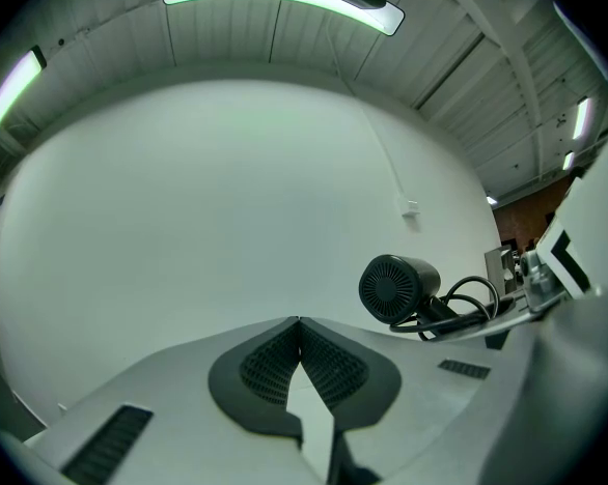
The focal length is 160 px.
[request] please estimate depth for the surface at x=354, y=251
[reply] I'd estimate 50.9cm.
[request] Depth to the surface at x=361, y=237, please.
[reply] 53.0cm from the camera.
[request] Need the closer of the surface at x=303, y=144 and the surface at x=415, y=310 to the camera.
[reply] The surface at x=415, y=310 sits closer.
